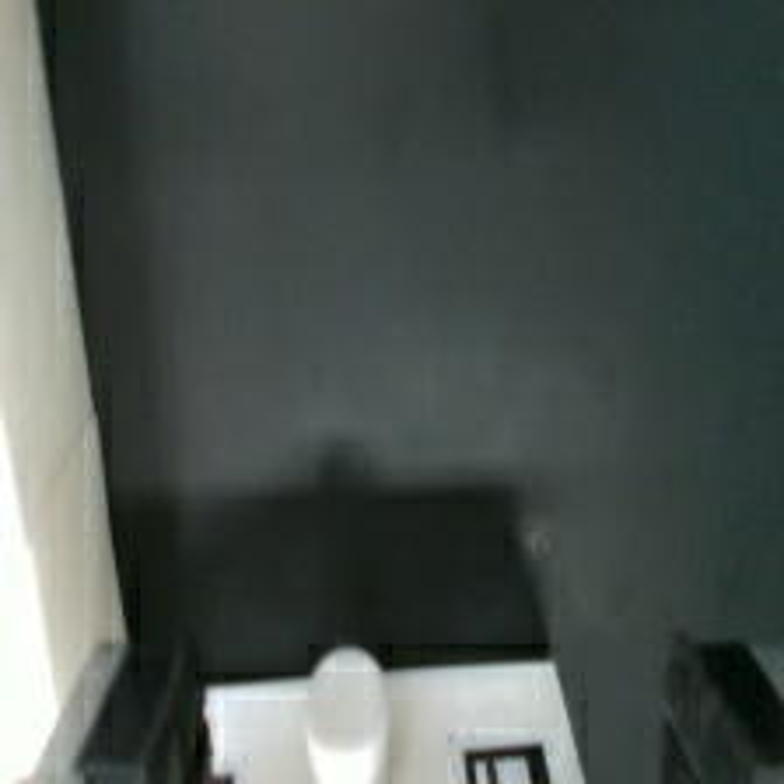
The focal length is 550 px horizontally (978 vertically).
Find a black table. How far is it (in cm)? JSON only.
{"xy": [421, 316], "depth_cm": 12.6}
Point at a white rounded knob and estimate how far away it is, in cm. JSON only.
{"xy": [344, 719], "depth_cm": 12.1}
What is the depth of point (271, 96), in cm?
11.1
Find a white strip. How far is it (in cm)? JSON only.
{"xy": [29, 351], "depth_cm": 10.5}
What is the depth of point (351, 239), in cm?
12.0
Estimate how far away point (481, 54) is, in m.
0.112
